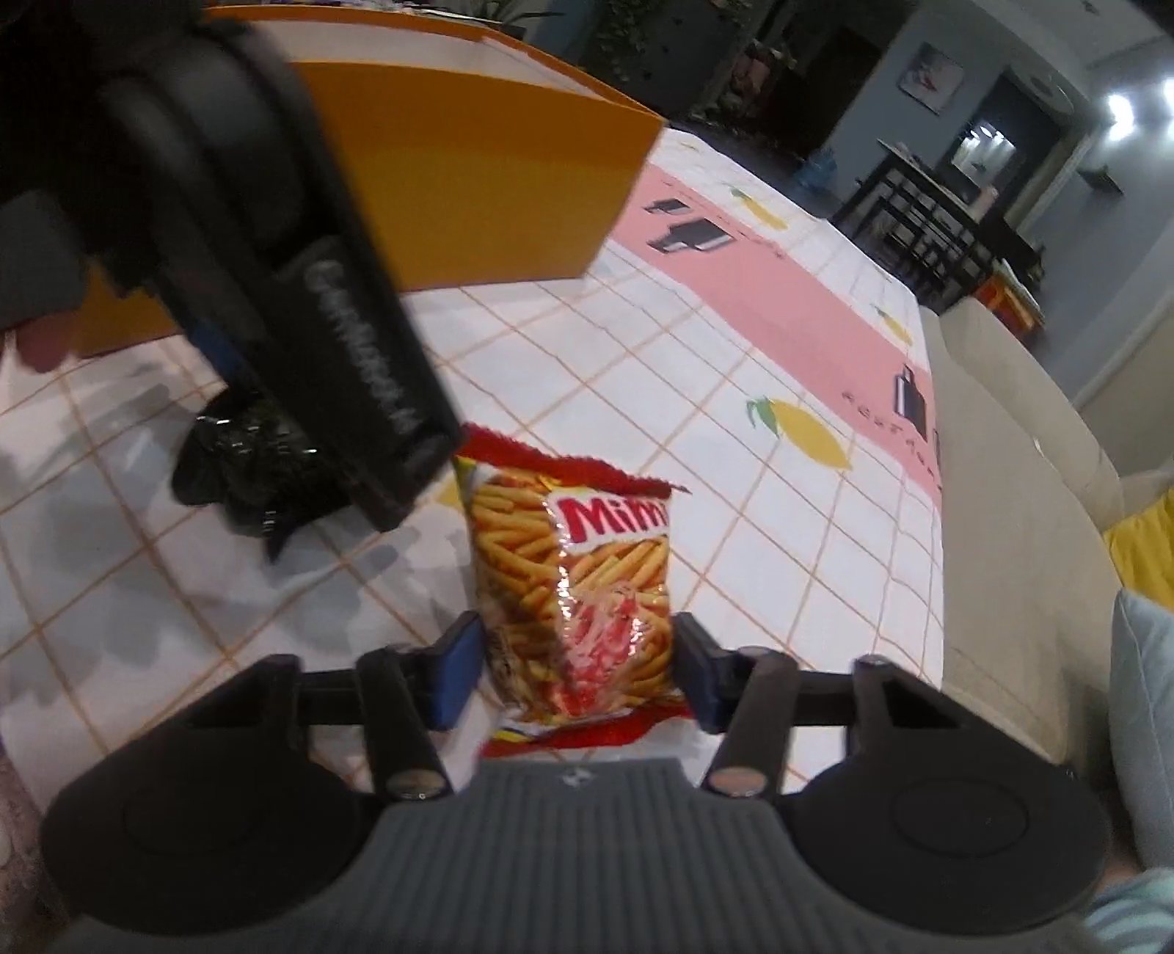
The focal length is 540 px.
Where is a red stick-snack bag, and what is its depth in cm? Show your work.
Location: (569, 534)
Opposite edges: (561, 458), (601, 720)
Apparent size = sqrt((601 - 561)^2 + (720 - 458)^2) = 265 px
True size ≈ 5.5 cm
Depth = focal length * true size / apparent size = 540 * 5.5 / 265 = 11.2 cm
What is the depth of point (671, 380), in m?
0.23
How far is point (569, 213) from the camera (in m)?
0.21
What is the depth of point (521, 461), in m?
0.11
